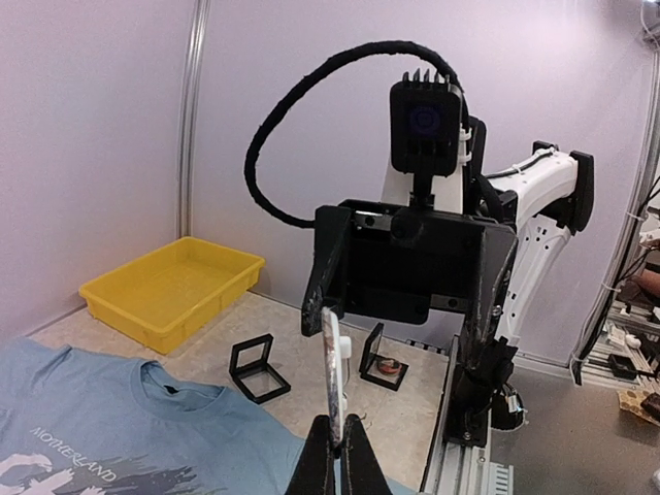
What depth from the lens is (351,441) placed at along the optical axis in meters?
0.076

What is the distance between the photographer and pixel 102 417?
0.406m

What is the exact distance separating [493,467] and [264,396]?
0.360 m

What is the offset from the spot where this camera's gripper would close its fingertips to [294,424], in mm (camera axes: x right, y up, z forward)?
(-54, -204, 389)

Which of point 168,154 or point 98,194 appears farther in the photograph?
point 168,154

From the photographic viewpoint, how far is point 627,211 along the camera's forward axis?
1.788 feet

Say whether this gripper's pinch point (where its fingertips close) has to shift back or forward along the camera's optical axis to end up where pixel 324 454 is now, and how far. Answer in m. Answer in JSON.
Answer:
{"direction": "back", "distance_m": 0.022}

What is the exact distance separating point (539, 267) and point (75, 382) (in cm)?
70.8

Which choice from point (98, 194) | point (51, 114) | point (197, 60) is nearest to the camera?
point (51, 114)

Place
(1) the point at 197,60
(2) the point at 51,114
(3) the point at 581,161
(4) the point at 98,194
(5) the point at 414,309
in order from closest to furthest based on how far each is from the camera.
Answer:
(5) the point at 414,309 → (3) the point at 581,161 → (2) the point at 51,114 → (4) the point at 98,194 → (1) the point at 197,60

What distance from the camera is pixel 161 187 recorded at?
0.832 meters

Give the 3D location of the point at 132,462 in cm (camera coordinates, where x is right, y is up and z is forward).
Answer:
(-25.0, -27.0, 35.6)

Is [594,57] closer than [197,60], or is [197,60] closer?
[594,57]

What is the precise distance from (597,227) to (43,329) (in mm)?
1097

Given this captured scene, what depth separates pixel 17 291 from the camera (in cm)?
49.4

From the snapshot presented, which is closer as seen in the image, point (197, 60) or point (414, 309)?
point (414, 309)

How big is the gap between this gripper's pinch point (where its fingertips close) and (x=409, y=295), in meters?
0.124

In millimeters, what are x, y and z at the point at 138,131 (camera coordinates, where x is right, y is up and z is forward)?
(-428, 259, 707)

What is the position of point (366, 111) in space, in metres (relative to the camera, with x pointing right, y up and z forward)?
(0.071, 0.272, 0.694)

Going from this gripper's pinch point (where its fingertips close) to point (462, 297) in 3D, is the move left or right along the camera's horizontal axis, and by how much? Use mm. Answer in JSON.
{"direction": "right", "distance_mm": 76}

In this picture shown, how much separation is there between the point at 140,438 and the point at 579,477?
641 mm

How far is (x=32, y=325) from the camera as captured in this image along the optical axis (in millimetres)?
535

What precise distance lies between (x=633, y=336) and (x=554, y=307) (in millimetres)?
451

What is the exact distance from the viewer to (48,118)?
0.486 metres

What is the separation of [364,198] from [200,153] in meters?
0.442

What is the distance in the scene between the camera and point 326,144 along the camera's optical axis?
74.8cm

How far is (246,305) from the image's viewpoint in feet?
2.515
